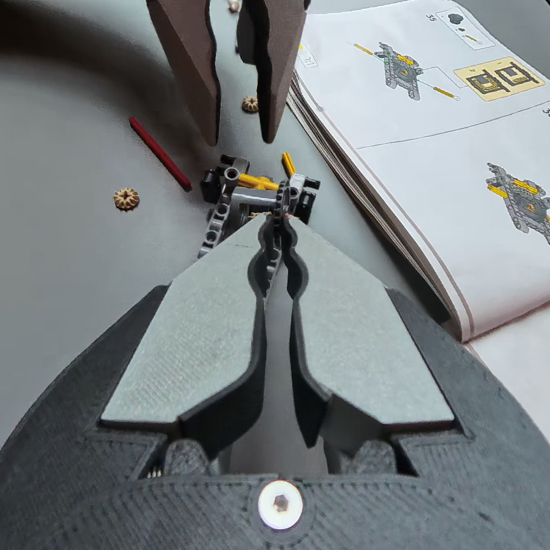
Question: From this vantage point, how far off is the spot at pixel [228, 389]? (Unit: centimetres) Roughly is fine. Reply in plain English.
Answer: It's about 7cm away.

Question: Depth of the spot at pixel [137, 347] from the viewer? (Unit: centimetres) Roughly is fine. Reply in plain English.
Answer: Estimated at 8cm.

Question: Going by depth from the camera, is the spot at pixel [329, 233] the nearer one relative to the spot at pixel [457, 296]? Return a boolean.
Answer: false

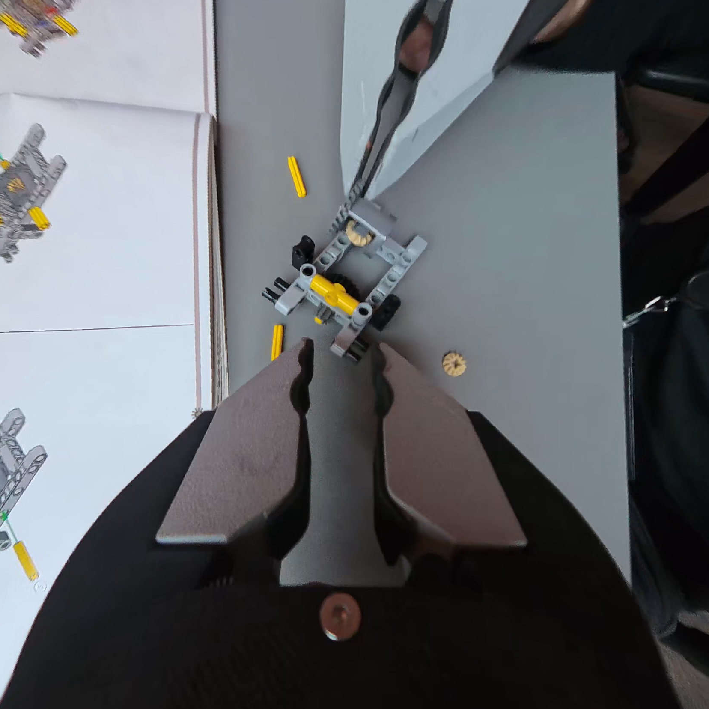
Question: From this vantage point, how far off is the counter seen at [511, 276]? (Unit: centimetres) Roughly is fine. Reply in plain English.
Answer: It's about 21cm away.

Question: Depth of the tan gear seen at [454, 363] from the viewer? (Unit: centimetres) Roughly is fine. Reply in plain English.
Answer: Estimated at 19cm.

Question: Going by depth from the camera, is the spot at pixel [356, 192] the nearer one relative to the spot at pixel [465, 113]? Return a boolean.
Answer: true

